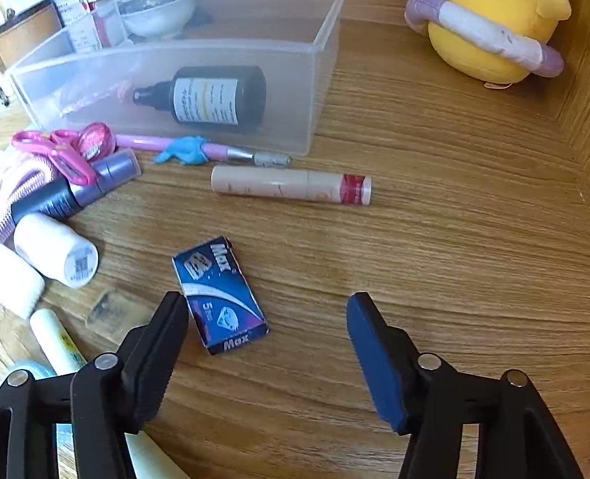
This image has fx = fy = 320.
Query: the point at x=438, y=179 vs the point at x=404, y=59, which is further away
Tell me briefly.
Result: The point at x=404, y=59, I'd say.
Query: the point at x=469, y=99 vs the point at x=232, y=406, which is further away
Tell me briefly.
Result: The point at x=469, y=99, I'd say.
Query: the point at x=347, y=60 vs the point at x=151, y=286, which is further away
Tell me briefly.
Result: The point at x=347, y=60, I'd say.
Query: What distance separates the point at x=373, y=139 from the camera? Tell me briefly.
Result: Close to 7.7 inches.
Query: Length of the straight line joining the point at x=404, y=59 and the point at x=151, y=286? Tell me briefly.
Result: Estimated: 11.7 inches.
Query: how far between the point at x=347, y=60 and the point at x=469, y=99
Answer in a sentence.
Result: My estimate is 4.7 inches.
Query: dist the point at x=438, y=179 to the point at x=232, y=406? Tell me briefly.
Result: Looks like 6.4 inches.
